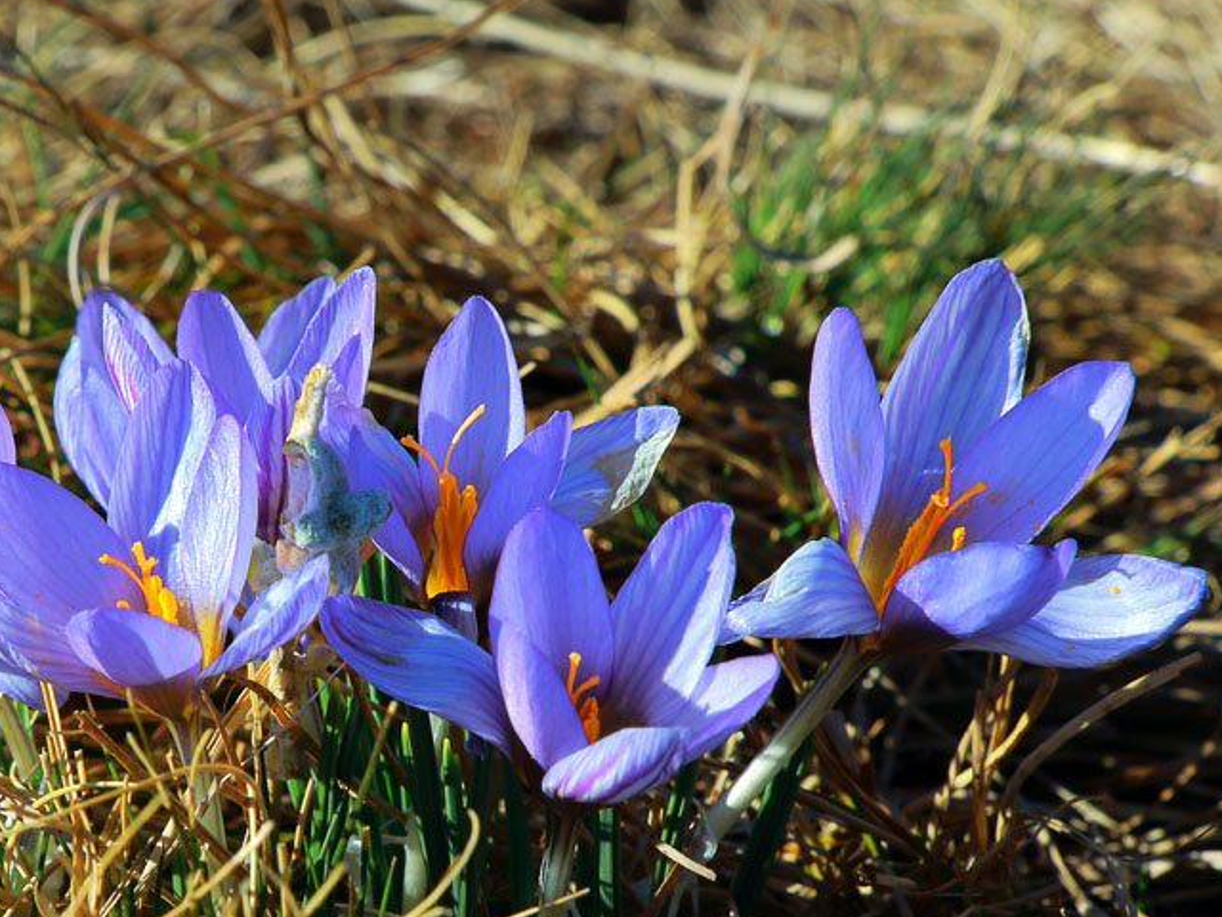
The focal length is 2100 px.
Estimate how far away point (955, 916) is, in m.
0.298
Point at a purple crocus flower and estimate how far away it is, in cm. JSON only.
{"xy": [965, 497], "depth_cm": 24.6}
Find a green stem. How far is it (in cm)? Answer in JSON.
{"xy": [781, 746], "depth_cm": 25.1}
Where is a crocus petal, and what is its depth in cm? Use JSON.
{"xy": [951, 384], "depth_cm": 25.7}
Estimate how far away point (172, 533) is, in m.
0.236
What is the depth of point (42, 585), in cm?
23.0
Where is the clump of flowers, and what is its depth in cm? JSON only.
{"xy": [461, 533], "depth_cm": 25.2}
